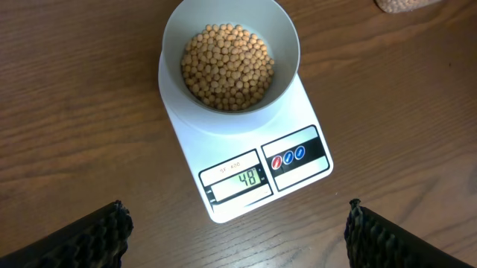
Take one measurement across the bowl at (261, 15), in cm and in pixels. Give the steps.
Actual size ≈ 11.8 cm
Edges: (163, 56), (299, 56)
Apparent size = 299 - 163 = 136 px
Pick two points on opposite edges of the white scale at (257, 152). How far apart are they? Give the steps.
Actual size ≈ 15.0 cm
Edges: (180, 144), (305, 94)
Apparent size = √((305 - 180)² + (144 - 94)²) = 135 px
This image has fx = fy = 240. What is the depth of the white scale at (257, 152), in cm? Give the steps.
Distance = focal length · actual size / apparent size = 240 · 15.0 / 135 = 26.7 cm
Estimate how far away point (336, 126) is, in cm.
30.1
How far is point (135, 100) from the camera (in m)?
0.277
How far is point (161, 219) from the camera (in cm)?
26.7
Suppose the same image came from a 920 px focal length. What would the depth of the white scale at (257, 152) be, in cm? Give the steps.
Distance = focal length · actual size / apparent size = 920 · 15.0 / 135 = 102.2 cm
